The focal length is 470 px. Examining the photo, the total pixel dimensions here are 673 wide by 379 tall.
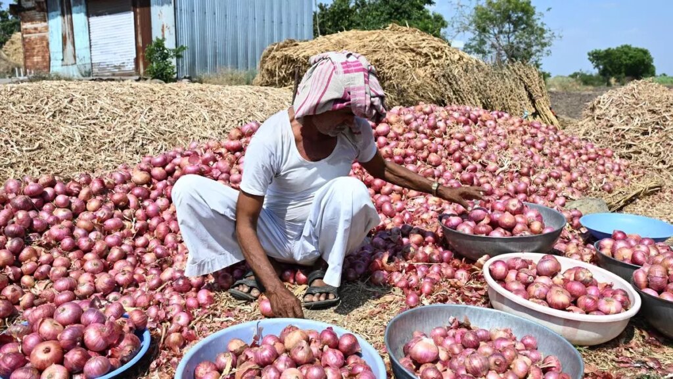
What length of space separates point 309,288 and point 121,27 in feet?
39.9

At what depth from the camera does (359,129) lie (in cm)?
250

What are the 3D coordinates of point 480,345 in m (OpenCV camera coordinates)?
(0.58, 0.63, 1.91)

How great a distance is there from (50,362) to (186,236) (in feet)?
2.84

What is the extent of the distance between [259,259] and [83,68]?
13548 mm

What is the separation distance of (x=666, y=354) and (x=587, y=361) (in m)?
0.44

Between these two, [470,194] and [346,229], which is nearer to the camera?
[346,229]

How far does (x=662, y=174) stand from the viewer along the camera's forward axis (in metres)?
5.54

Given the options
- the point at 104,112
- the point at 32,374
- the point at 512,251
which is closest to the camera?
the point at 32,374

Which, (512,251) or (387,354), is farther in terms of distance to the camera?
(512,251)

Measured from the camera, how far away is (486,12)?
27078mm

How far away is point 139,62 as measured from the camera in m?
12.2

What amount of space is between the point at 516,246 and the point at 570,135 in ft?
13.0

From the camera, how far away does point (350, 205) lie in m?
2.35

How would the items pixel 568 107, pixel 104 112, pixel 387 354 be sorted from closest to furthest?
pixel 387 354
pixel 104 112
pixel 568 107

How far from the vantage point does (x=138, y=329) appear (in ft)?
6.95

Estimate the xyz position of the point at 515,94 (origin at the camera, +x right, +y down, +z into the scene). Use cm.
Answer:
(278, -147, 729)

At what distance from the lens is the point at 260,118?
5395 mm

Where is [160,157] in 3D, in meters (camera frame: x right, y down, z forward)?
(-1.47, -0.27, 3.92)

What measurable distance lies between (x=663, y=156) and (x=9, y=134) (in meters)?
7.06

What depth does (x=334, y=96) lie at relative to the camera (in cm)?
204

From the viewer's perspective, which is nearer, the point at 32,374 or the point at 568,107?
the point at 32,374

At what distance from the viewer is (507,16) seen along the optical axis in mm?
27078
